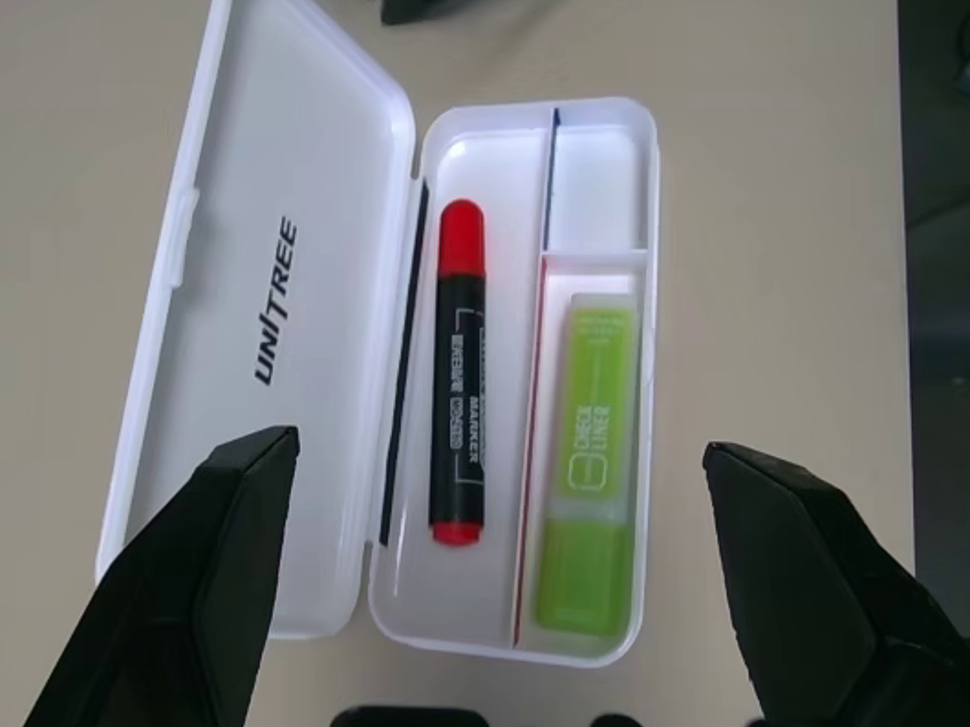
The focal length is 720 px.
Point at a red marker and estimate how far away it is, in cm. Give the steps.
Location: (458, 394)
Endpoints: (457, 202), (457, 546)
Size in pixels = 546 - 202 = 344 px
Actual size ~ 12.4 cm
Distance from the camera = focal length * actual size / size in pixels = 720 * 12.4 / 344 = 26.0 cm
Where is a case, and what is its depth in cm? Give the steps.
Location: (291, 293)
Endpoints: (150, 286), (651, 387)
Size in pixels = sqrt((651 - 150)**2 + (387 - 286)**2) = 511 px
Actual size ~ 15.0 cm
Distance from the camera = focal length * actual size / size in pixels = 720 * 15.0 / 511 = 21.1 cm
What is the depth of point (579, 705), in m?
0.22
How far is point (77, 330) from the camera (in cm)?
30.2
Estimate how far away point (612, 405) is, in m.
0.23
